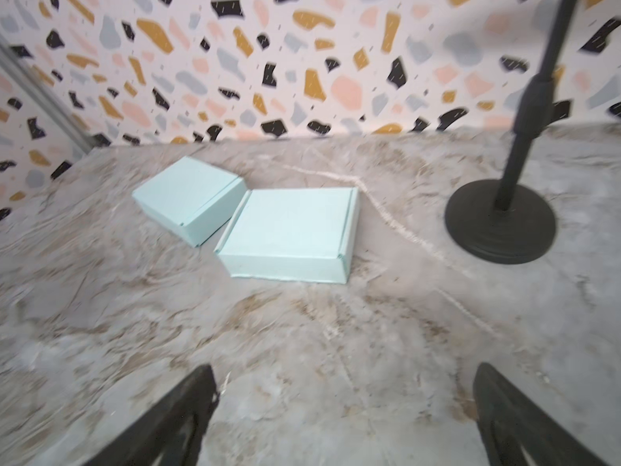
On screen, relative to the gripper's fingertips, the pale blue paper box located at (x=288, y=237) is higher.
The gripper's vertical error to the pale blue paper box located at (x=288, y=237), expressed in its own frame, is 59 millimetres down.
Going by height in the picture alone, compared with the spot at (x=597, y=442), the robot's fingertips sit higher.
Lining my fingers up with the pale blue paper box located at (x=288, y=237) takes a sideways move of 59 millimetres to the left.
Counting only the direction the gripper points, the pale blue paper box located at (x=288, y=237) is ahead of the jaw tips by 201 millimetres.
